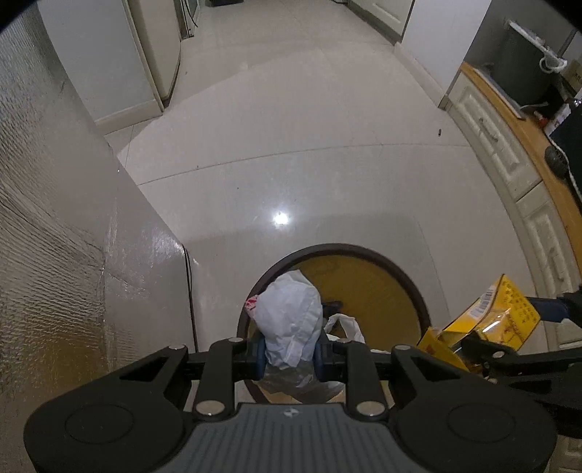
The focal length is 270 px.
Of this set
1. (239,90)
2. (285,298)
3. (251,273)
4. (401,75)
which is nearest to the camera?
(285,298)

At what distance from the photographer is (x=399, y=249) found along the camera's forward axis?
62.8 cm

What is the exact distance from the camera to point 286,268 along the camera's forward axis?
0.33m

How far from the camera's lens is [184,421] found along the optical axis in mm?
55

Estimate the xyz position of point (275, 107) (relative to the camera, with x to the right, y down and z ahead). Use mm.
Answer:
(-50, -510, 769)

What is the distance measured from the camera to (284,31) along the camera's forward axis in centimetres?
99.1

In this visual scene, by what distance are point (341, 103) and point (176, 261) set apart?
727 millimetres

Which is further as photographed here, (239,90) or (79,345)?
(239,90)

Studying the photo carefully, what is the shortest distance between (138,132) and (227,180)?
1.369ft

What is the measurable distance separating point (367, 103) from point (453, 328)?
2.907 feet

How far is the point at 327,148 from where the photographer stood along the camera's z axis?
717mm

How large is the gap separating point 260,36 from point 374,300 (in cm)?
131.5

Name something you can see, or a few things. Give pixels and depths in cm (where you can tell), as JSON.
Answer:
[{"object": "tiled floor", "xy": [291, 146], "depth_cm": 71.4}, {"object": "round bin", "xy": [400, 273], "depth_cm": 33.4}, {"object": "pack", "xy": [487, 317], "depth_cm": 16.2}, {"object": "crumpled white tissue wad", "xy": [289, 320], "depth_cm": 11.3}, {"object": "white cabinet", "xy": [160, 45]}]

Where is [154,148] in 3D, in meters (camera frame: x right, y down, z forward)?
(-0.416, -0.358, 0.702)

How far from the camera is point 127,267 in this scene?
0.27m

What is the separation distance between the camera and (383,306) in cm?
40.8

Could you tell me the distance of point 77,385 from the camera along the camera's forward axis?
139 mm

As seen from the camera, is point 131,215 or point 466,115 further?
point 466,115
